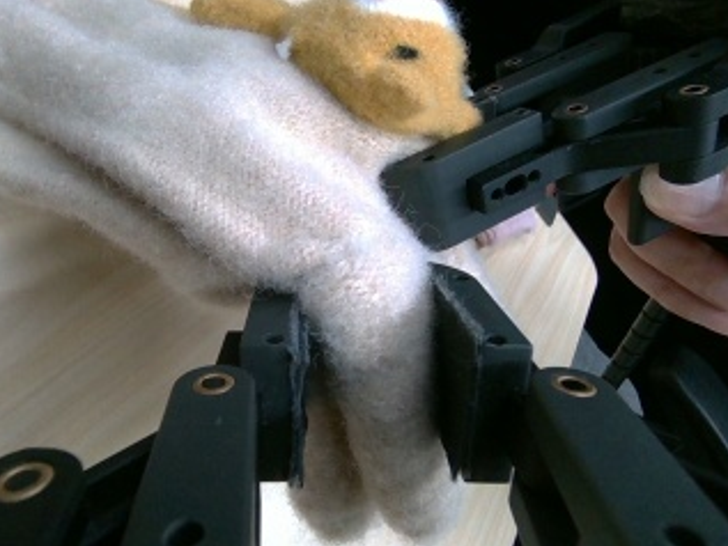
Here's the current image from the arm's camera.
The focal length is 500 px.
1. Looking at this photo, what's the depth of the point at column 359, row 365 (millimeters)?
86
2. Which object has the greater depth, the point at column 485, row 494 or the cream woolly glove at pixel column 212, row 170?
point at column 485, row 494
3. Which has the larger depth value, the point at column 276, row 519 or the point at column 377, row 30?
point at column 276, row 519
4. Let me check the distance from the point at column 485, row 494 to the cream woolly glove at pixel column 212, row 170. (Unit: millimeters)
248
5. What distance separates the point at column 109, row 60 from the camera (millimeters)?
88
